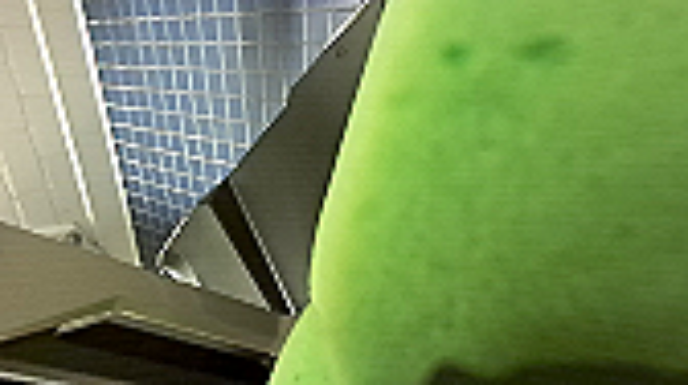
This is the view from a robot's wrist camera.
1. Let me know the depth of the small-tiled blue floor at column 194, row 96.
around 82.5 centimetres
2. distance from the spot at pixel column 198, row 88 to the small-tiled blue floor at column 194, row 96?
around 2.6 centimetres
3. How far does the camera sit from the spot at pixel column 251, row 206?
around 49.6 centimetres
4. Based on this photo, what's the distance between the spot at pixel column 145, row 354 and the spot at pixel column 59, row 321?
around 5.6 centimetres
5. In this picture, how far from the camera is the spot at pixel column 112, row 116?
around 101.2 centimetres
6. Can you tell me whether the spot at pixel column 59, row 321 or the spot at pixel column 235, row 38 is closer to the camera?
the spot at pixel column 59, row 321
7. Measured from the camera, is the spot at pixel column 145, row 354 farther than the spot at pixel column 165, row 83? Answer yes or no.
no
